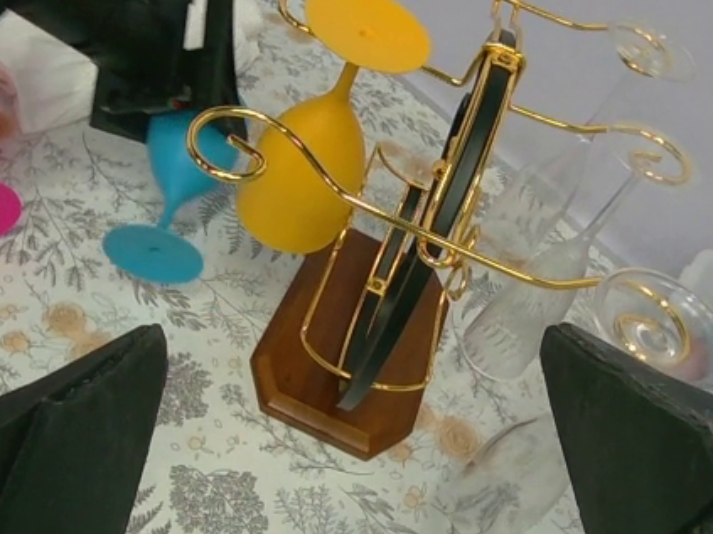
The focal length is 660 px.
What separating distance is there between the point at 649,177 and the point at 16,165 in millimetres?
506

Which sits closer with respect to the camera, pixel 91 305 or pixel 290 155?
pixel 290 155

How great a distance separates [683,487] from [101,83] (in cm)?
49.4

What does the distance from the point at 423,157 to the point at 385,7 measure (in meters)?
0.389

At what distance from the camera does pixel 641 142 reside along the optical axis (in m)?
0.392

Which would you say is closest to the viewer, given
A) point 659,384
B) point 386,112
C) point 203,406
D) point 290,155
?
point 659,384

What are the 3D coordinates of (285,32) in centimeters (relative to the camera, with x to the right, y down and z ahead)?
(-9.1, -30.1, 83.9)

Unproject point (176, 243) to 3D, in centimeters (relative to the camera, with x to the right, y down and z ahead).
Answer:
(-14.1, -1.9, 51.8)

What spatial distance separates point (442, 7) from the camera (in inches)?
31.51

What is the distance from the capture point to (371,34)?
36.0cm

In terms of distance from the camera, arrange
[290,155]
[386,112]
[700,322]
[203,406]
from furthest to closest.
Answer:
1. [386,112]
2. [203,406]
3. [290,155]
4. [700,322]

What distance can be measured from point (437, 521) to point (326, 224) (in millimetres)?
233

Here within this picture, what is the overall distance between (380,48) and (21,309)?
12.98 inches

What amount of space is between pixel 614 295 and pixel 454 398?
27.9cm

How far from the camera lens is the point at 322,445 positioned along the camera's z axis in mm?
498

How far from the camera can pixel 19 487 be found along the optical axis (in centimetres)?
8.6

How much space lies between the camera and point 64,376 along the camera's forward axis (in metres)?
0.109

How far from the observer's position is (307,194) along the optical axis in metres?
0.430

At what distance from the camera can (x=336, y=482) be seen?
483 mm

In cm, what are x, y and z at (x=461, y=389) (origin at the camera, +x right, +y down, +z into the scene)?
(9.0, 10.6, 57.1)

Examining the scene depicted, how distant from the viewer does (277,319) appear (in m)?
0.544

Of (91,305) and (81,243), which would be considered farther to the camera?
(81,243)

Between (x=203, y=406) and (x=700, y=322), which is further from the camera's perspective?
(x=203, y=406)
